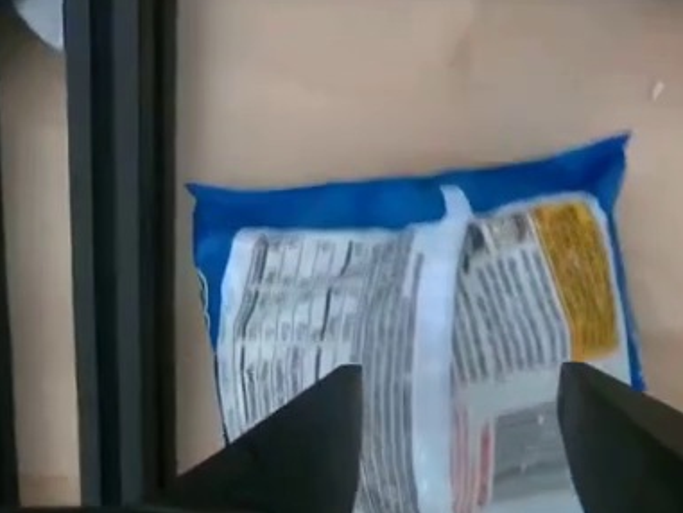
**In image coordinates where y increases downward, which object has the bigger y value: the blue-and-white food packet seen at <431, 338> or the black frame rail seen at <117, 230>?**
the blue-and-white food packet

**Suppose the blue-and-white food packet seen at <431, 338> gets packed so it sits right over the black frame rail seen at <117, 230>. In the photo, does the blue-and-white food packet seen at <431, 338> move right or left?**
left

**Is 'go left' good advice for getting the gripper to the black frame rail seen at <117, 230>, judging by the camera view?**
yes

